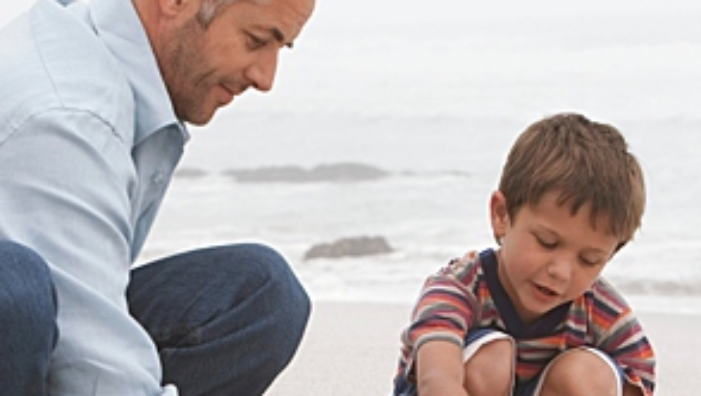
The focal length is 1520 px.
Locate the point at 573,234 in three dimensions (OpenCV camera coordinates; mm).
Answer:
(371, 62, 2540)

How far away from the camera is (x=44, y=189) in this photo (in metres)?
2.03

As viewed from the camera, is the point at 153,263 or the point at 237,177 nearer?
the point at 153,263

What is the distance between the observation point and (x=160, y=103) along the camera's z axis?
2258 mm

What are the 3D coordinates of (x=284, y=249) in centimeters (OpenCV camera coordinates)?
(-42, 33, 978)

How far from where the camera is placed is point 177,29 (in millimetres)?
2328

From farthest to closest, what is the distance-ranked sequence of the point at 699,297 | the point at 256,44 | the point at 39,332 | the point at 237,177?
the point at 237,177 → the point at 699,297 → the point at 256,44 → the point at 39,332

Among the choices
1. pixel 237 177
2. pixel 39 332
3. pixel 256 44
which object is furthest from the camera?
pixel 237 177

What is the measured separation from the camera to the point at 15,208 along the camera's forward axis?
6.73ft

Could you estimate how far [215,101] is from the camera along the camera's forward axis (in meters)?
2.38

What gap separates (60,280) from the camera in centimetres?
201

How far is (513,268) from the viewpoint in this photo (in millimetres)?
2624

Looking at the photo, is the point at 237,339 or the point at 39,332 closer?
the point at 39,332

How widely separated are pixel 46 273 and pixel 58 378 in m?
0.15

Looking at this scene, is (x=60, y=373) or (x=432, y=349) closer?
(x=60, y=373)

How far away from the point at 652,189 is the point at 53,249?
10.7 meters

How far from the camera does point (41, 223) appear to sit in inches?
80.2

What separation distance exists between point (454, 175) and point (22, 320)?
12340 millimetres

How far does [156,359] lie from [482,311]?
2.58ft

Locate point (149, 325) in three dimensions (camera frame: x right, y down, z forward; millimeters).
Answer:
(-331, 210, 2494)

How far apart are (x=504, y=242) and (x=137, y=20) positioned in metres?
0.78

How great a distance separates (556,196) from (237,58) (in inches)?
23.7

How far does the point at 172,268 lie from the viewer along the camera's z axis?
259 cm
